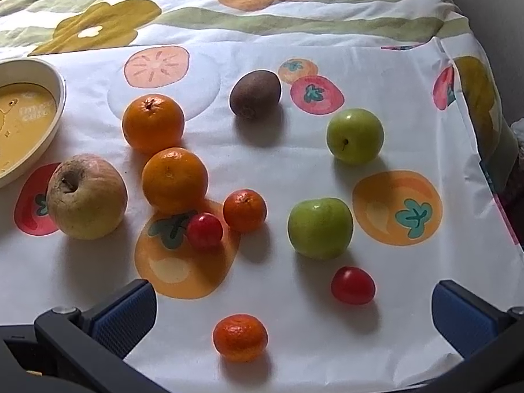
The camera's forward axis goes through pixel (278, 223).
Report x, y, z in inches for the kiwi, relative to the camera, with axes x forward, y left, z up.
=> (16.8, 1.3, 3.5)
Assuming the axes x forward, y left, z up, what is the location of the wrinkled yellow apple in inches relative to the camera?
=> (12.5, 6.4, -0.4)
